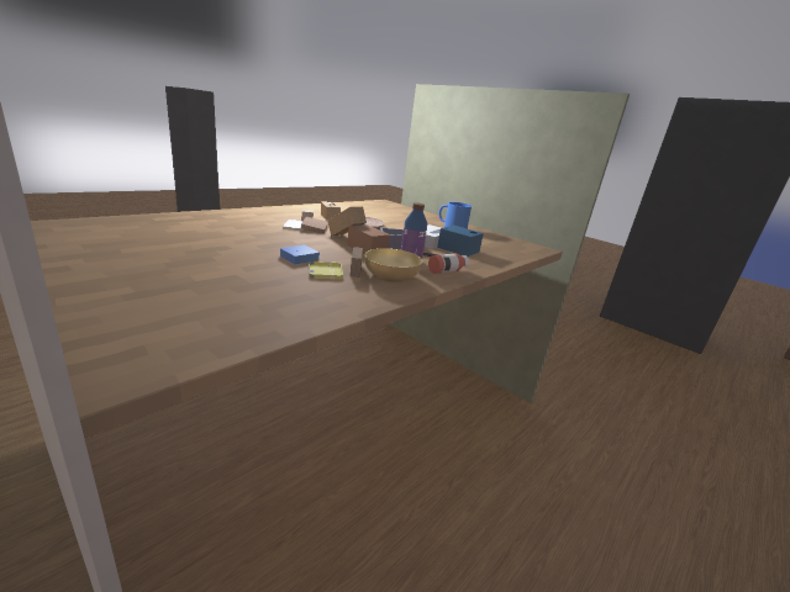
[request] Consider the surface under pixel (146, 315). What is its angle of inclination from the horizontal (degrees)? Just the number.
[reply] 0
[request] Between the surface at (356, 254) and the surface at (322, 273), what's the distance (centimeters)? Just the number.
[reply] 8.8
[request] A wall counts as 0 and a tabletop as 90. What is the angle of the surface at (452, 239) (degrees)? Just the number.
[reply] 1
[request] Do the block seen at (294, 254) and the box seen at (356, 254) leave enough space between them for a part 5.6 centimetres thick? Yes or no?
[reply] Yes.
